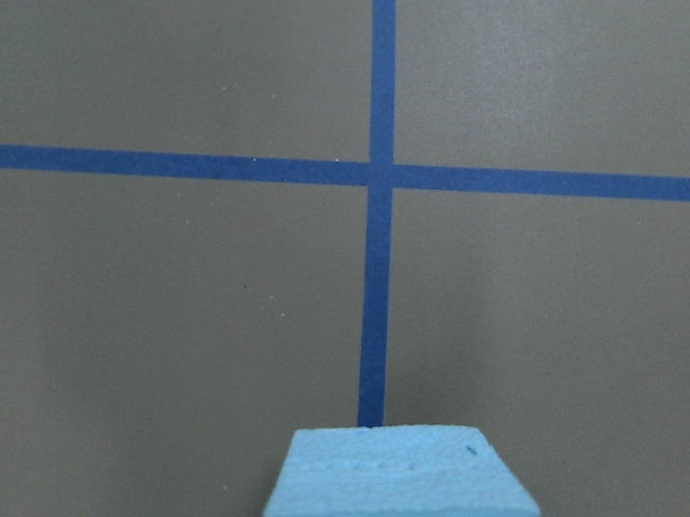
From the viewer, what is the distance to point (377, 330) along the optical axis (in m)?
0.195

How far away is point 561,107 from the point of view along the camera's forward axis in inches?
8.17

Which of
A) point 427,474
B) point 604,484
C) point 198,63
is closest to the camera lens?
point 427,474

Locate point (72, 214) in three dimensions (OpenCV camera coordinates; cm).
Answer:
(-11.0, -1.7, 20.1)

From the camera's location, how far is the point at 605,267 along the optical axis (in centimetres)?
19.9

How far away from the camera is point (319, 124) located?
0.206 m

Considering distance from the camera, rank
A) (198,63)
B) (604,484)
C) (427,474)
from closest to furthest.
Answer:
(427,474), (604,484), (198,63)

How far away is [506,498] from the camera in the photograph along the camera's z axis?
0.100m

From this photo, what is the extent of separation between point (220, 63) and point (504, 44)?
12.0 centimetres

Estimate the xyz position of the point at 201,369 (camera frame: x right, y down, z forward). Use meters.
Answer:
(-0.056, 0.044, 0.193)

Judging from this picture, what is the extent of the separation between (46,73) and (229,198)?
0.311 ft

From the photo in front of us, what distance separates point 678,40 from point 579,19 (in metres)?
0.043

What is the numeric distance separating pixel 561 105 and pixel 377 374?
13.5 centimetres

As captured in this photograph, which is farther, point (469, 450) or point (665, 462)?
point (665, 462)

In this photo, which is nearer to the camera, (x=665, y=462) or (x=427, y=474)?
(x=427, y=474)

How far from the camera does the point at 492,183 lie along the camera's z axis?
0.203 m

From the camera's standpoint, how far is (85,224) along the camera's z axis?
200mm

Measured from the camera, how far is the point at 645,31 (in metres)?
0.212

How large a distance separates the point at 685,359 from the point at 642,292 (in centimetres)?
3.0

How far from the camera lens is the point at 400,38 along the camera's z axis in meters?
0.211

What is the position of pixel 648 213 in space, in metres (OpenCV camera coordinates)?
(0.123, -0.018, 0.202)

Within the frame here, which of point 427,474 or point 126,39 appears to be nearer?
point 427,474

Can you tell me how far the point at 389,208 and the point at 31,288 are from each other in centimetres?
14.6
